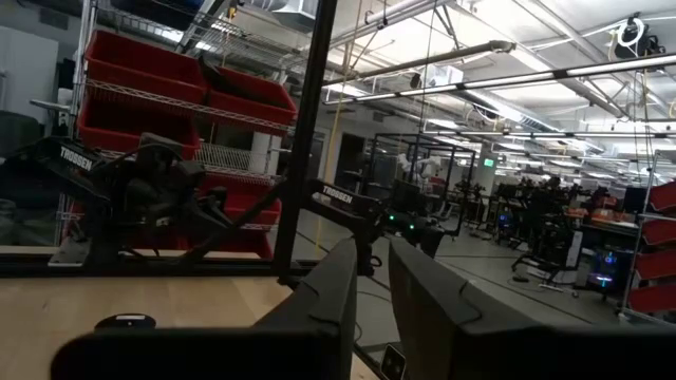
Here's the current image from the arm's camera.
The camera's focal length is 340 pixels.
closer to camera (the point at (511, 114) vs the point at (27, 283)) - The point at (27, 283)
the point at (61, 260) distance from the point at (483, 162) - 5.16 m
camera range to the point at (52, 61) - 3.23 m
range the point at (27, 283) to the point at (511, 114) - 5.50 m
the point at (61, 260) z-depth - 0.59 m
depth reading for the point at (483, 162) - 5.02 m
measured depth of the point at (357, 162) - 4.91 m
